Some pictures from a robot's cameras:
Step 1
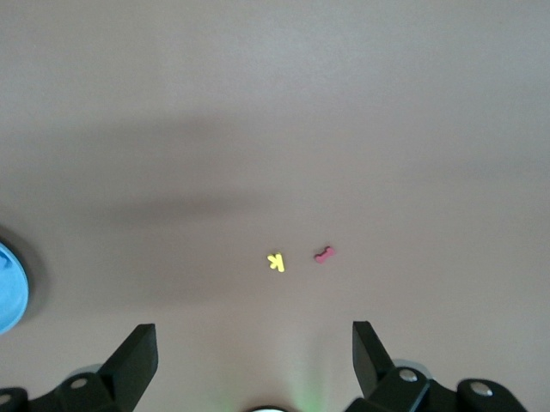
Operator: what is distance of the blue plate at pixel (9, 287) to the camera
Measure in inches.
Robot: roughly 20.3 inches
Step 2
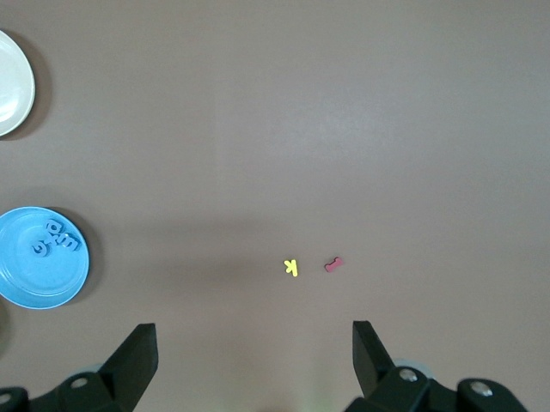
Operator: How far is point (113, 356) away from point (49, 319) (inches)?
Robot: roughly 27.4 inches
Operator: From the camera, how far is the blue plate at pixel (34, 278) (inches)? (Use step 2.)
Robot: roughly 25.3 inches
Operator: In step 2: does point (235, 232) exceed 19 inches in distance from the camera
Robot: yep
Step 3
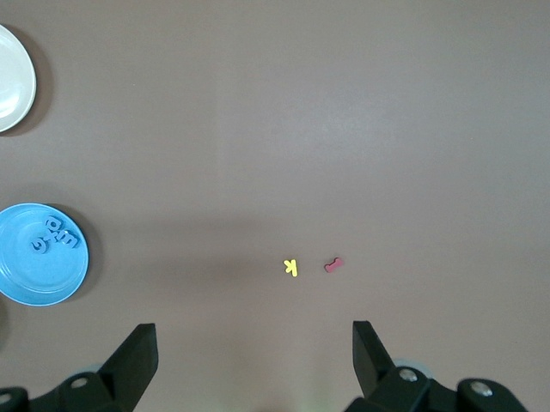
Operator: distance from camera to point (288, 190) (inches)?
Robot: roughly 24.7 inches
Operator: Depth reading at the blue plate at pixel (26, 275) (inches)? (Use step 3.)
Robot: roughly 25.2 inches
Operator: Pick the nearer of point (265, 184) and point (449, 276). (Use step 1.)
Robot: point (265, 184)
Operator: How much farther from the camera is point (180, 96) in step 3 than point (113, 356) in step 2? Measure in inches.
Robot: 19.2 inches
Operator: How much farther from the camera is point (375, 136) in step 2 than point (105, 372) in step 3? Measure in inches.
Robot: 19.7 inches
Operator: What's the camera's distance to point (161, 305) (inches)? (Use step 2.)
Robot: roughly 25.9 inches
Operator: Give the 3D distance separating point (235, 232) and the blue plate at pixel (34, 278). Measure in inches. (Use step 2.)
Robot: roughly 15.9 inches
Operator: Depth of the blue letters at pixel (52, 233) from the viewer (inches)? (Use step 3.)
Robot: roughly 24.7 inches
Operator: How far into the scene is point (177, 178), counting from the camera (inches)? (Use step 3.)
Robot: roughly 24.6 inches
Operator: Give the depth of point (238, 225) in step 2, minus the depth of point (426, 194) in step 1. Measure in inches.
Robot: 3.7 inches
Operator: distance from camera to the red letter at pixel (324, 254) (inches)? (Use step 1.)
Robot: roughly 21.9 inches
